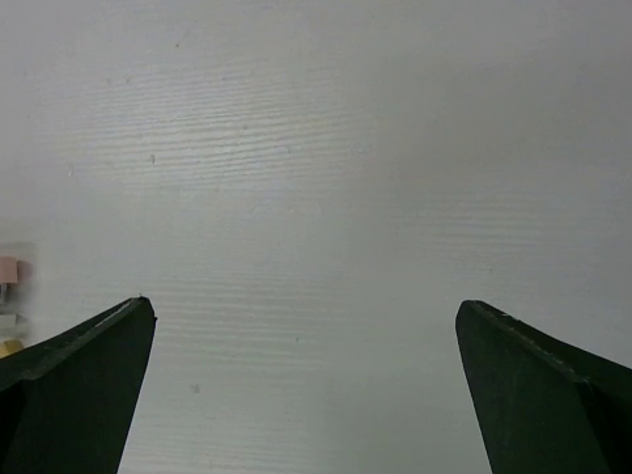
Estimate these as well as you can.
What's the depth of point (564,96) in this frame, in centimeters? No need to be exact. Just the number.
26

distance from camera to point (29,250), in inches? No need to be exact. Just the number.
12

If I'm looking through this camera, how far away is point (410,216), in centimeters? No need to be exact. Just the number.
26

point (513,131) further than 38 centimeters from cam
no

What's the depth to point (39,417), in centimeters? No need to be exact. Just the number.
9

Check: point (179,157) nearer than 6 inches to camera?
no

